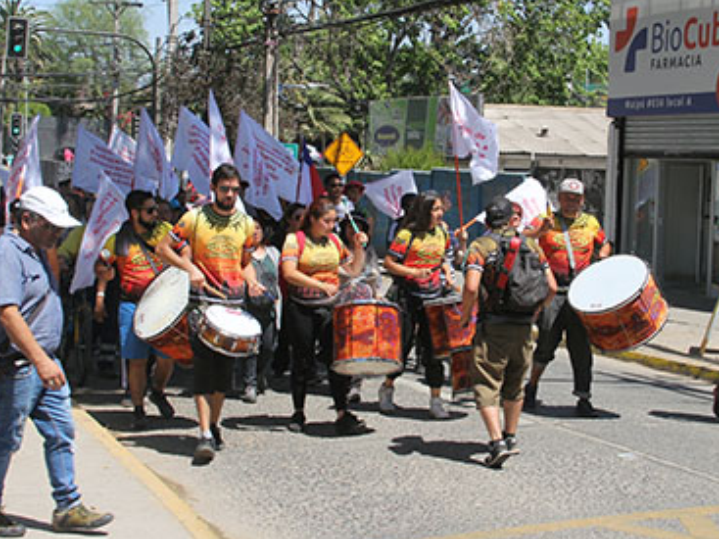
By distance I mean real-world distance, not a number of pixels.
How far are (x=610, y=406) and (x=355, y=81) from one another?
36.0m

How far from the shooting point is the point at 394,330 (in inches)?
353

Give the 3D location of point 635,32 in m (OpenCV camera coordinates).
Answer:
(4.90, -4.21, 21.51)

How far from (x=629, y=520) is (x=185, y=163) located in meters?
7.52

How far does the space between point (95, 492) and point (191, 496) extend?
69 centimetres

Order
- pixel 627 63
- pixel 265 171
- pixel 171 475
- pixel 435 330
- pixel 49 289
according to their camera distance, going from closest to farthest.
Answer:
pixel 49 289 < pixel 171 475 < pixel 435 330 < pixel 265 171 < pixel 627 63

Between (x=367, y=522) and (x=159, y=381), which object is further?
(x=159, y=381)

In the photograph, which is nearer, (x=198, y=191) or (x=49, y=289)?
(x=49, y=289)

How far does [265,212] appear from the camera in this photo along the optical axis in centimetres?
1253

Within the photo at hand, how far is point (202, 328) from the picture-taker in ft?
26.7

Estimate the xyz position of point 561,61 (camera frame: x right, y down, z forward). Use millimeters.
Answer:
(7623, -7851, 45975)

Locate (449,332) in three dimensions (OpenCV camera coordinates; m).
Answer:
(0.71, 0.49, 9.66)

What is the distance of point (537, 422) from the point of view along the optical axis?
980 cm

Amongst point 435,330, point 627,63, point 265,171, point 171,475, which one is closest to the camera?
point 171,475

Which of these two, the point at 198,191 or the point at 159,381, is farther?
the point at 198,191

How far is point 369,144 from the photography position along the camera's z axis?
133 feet

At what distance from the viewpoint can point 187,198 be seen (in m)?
12.7

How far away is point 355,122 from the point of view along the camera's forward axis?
155 ft

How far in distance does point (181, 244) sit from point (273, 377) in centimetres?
345

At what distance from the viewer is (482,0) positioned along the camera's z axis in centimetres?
4288

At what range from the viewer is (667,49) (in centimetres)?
2063

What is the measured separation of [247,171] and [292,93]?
3659cm

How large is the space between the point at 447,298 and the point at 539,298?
1724mm
